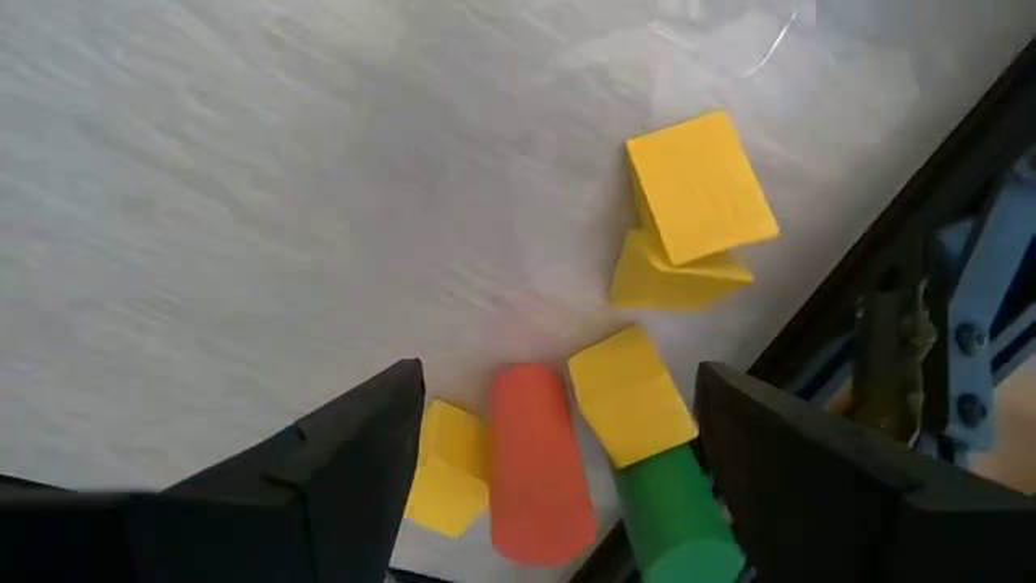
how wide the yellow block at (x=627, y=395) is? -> 3.0 centimeters
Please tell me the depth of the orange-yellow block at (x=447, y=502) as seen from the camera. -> 18.4 centimeters
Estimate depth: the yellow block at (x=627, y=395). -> 17.3 centimeters
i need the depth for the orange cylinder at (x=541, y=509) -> 15.2 centimeters
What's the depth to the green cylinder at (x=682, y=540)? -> 15.4 centimeters
